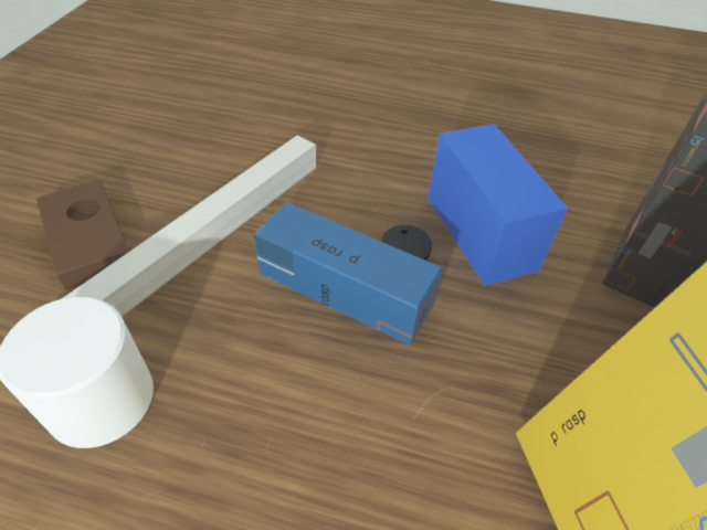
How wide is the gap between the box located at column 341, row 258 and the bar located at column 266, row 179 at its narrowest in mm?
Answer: 30
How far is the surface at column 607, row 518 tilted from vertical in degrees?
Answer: 16
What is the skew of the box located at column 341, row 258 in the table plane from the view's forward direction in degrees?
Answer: 63
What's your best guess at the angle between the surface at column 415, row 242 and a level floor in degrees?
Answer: 0
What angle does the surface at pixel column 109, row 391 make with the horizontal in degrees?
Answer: 90
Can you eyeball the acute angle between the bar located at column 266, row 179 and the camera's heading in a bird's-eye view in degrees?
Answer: 35
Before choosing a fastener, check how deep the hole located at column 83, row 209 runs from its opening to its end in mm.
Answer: 5
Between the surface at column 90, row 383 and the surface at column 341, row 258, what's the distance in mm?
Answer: 114
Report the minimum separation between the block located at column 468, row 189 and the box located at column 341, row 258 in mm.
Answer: 31
